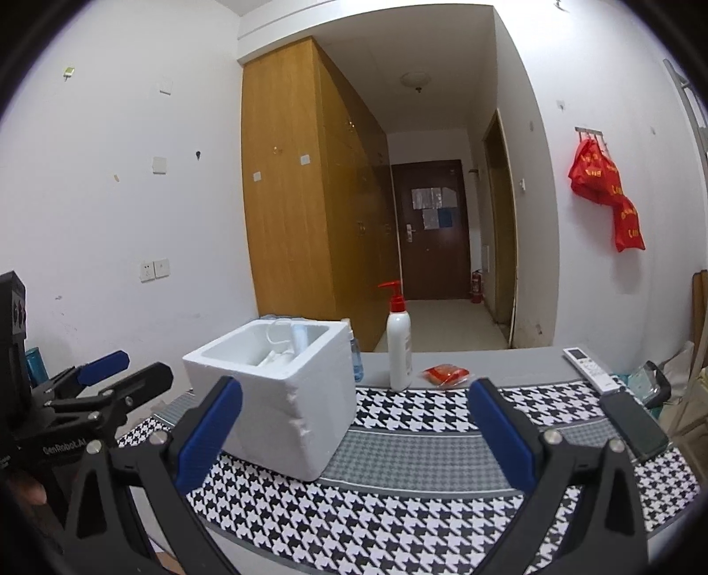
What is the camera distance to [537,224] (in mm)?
1321

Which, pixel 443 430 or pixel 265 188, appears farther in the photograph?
pixel 265 188

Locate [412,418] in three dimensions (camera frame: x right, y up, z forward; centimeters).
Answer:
(9.3, -18.6, 39.8)

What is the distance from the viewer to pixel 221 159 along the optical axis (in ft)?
4.55

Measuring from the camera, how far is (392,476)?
28.5 cm

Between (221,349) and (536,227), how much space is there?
172.0 centimetres

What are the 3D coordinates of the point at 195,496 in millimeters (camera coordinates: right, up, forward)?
(-209, -257, 240)

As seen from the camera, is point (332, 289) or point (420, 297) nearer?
point (332, 289)

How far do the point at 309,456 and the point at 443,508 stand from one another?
166 millimetres

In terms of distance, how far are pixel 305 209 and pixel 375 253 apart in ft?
3.91

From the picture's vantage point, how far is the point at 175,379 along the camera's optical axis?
1.12 metres

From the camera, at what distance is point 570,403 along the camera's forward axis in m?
0.33

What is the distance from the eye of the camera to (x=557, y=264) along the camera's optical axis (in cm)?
110.5

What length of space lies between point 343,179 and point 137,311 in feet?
5.00

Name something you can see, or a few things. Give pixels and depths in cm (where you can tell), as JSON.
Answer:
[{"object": "remote", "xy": [590, 369]}, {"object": "red packet", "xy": [447, 376], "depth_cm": 46.9}, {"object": "small clear bottle", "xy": [356, 358]}, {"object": "cloth", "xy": [420, 508], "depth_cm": 22.8}, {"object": "dark phone", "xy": [632, 424]}]

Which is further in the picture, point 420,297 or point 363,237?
point 420,297

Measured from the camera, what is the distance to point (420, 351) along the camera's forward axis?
233.0cm

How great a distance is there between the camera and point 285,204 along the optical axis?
5.105 feet
